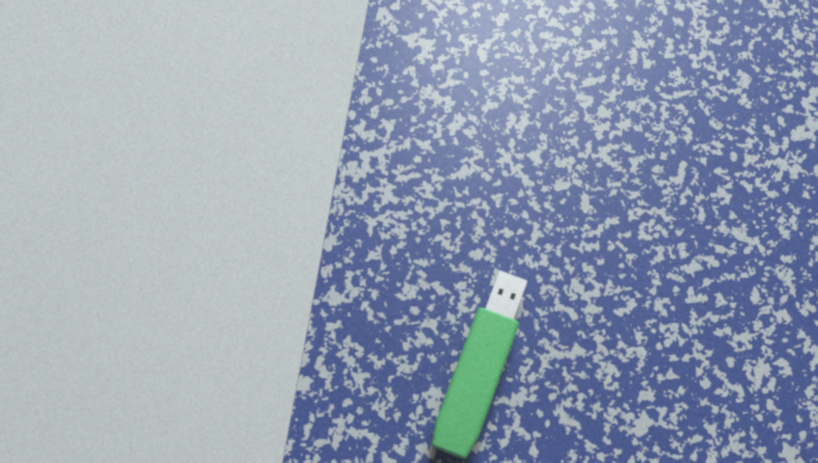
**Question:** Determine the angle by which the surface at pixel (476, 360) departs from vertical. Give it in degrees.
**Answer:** approx. 90°

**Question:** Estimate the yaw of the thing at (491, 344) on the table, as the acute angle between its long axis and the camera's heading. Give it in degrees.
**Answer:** approx. 20°

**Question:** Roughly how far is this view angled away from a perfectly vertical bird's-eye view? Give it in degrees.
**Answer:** approx. 17°

